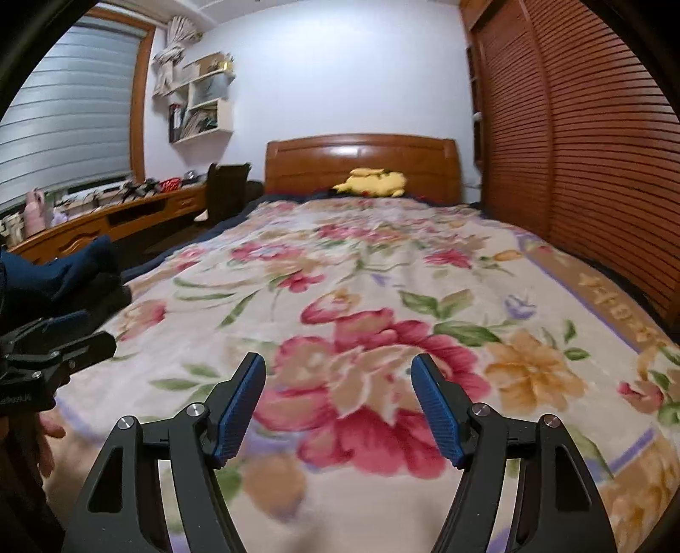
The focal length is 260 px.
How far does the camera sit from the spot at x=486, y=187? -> About 55.3 in.
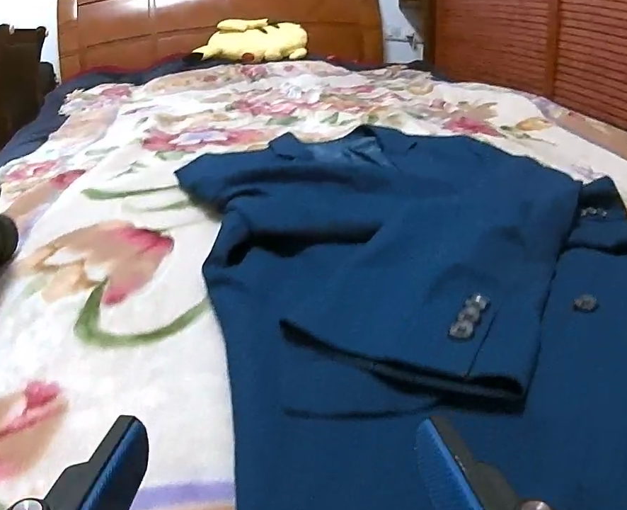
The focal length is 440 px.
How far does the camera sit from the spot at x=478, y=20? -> About 54.5 in.
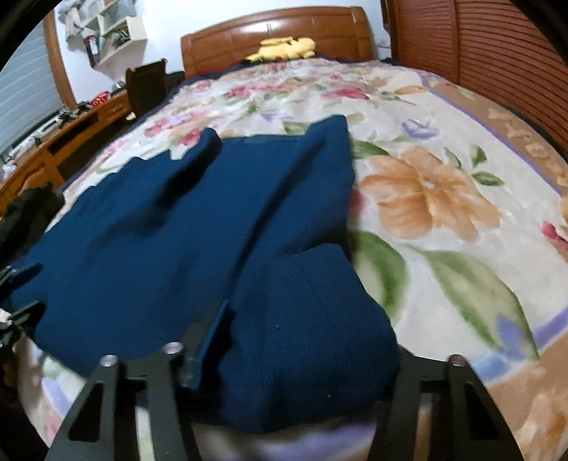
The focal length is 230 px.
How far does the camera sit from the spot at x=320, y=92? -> About 22.6 in.
